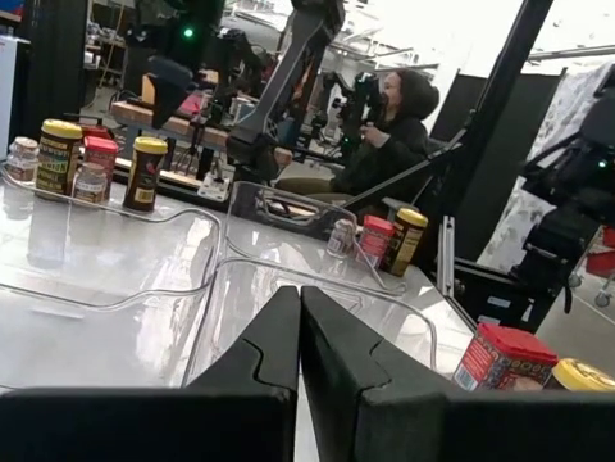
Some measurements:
How far is it from the fingertips to the red-lidded boxy spice container at 508,361?
A: 35.3 cm
B: 10.7 cm
C: 19.5 cm
A
does the tool need to go right to center on the yellow lid at 575,374
A: Yes
B: No
A
In gripper-forward terms, how far away is the yellow lid at 575,374 from the tips?
A: 15.0 cm
B: 9.7 cm
A
